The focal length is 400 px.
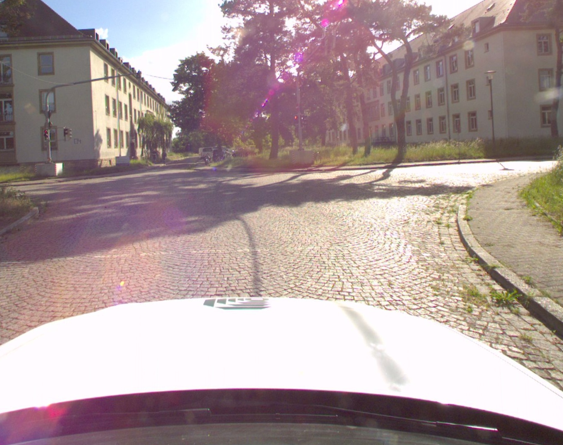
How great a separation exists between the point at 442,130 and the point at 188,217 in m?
50.4

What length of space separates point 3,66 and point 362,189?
3973 cm

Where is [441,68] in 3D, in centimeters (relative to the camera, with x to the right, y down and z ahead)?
(1992, -1933, 5114)

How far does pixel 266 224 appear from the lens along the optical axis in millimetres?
7782

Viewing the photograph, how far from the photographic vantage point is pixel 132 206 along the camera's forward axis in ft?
35.4

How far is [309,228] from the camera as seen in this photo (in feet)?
24.9

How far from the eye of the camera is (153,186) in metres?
16.5

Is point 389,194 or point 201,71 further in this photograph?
point 201,71

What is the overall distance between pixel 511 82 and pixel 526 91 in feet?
5.56

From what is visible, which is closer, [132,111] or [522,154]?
[522,154]

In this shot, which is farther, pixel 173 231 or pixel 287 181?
pixel 287 181

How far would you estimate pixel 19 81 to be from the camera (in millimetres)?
32729

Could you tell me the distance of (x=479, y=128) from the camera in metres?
45.5

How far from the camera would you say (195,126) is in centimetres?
4560

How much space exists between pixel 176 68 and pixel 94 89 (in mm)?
13634

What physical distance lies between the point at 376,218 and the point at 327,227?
1.41 meters

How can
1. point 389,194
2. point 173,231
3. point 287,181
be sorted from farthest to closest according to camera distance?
1. point 287,181
2. point 389,194
3. point 173,231

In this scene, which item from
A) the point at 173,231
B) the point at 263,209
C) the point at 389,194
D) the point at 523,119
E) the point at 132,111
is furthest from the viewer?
the point at 132,111

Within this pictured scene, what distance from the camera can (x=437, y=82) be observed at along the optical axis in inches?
2040

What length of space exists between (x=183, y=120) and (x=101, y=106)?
9.99 metres

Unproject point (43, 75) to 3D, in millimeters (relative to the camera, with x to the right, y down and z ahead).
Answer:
(-22112, -13090, 33001)

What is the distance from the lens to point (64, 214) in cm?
1015

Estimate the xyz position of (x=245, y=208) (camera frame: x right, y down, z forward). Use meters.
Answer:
(-0.97, -0.36, 10.08)
